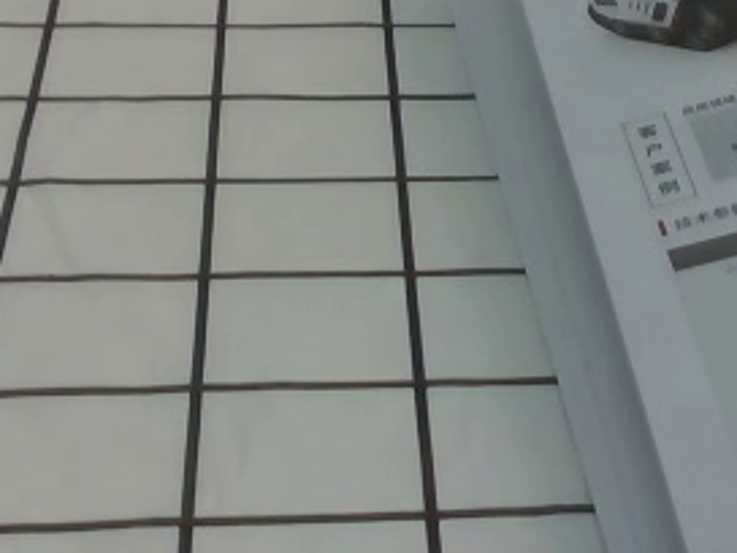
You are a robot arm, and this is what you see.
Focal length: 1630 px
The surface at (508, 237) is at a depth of 16 inches.
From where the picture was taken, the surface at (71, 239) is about 16 inches away.
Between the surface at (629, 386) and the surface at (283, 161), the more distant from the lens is the surface at (283, 161).
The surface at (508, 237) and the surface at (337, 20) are 5 inches apart.
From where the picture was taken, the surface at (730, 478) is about 12 inches away.
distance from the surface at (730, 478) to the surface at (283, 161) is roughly 7 inches
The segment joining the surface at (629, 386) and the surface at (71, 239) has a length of 6 inches.
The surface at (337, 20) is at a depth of 20 inches.
